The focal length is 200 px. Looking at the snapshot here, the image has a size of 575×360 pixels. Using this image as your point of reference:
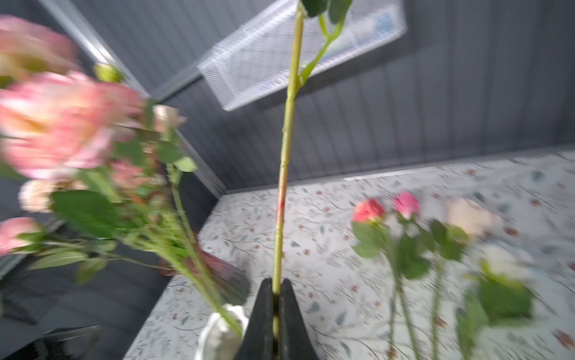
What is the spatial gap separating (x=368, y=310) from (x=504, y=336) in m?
0.179

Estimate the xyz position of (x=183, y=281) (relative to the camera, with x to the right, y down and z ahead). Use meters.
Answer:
(-0.319, 0.340, 0.686)

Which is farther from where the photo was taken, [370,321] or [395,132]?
[395,132]

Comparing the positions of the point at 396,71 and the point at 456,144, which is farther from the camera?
the point at 456,144

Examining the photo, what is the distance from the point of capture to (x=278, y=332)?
64 millimetres

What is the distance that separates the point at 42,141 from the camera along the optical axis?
0.128 m

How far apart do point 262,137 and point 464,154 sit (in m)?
0.568

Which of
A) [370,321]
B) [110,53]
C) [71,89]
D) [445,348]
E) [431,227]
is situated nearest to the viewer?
[71,89]

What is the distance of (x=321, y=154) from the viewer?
66.4cm

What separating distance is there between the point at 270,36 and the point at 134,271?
0.796 m

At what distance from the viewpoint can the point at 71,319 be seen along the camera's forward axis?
0.557m

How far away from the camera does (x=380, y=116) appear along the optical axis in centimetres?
51.7

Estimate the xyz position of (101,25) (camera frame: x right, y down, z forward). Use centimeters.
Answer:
(-53.5, -43.2, 61.5)

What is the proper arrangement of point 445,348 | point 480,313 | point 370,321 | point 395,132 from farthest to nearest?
point 395,132, point 370,321, point 445,348, point 480,313

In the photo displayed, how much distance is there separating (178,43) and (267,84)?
0.334 metres

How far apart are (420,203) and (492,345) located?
25.1 centimetres

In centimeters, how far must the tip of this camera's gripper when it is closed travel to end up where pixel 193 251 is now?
17.3

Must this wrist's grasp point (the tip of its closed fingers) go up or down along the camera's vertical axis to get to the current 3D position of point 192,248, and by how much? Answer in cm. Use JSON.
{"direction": "down", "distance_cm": 3.0}

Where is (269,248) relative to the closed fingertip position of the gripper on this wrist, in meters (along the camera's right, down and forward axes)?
(-0.022, 0.154, 0.506)

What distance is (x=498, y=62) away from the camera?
37.6cm

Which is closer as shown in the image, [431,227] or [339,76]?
[431,227]

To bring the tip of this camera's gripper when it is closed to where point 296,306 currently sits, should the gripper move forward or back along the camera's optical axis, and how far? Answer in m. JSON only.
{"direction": "back", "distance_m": 0.020}

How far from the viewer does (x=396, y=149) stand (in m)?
0.563

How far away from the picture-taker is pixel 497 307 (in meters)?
0.296

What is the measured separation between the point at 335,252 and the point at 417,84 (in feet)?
1.323

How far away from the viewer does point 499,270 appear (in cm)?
30.4

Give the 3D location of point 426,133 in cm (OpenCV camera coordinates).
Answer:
(37.8, -9.9, 50.7)
